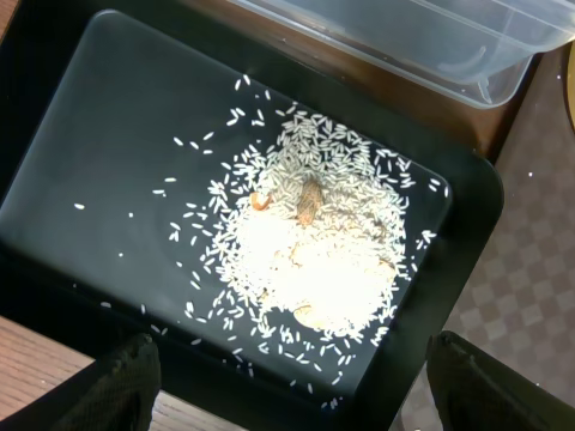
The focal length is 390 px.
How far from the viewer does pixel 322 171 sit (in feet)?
0.782

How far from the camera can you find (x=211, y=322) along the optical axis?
0.794ft

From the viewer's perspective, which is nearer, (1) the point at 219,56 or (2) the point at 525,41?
(2) the point at 525,41

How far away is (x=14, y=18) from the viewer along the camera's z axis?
19.2cm

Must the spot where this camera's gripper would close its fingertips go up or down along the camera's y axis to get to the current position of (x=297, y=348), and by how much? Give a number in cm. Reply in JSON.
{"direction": "down", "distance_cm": 5.0}

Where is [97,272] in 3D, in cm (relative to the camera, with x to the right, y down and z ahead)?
(-11.7, 3.5, 23.9)

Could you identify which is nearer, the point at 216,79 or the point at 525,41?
the point at 525,41

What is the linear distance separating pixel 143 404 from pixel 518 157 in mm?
248

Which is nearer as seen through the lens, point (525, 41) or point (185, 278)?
point (525, 41)

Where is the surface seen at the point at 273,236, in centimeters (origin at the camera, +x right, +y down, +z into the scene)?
(-0.8, 1.3, 23.9)

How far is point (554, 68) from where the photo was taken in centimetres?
24.0

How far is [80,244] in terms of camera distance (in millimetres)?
238

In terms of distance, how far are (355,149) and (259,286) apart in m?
0.103

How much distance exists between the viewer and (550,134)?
0.242 meters

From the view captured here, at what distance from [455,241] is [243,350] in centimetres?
14.6

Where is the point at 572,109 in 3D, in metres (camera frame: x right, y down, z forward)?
(0.178, -0.066, 0.239)

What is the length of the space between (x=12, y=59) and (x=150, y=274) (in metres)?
0.137

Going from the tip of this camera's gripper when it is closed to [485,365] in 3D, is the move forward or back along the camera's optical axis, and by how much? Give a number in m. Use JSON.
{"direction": "back", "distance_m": 0.025}

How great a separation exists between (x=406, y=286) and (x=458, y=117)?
111 millimetres

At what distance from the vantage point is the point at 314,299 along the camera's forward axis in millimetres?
242

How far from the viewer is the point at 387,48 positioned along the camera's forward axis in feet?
0.763

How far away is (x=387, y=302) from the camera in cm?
24.4

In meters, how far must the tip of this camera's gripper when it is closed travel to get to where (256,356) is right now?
0.159

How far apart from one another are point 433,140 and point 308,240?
91mm

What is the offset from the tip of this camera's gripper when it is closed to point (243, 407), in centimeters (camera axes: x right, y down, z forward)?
(-2.5, 7.7, 12.8)
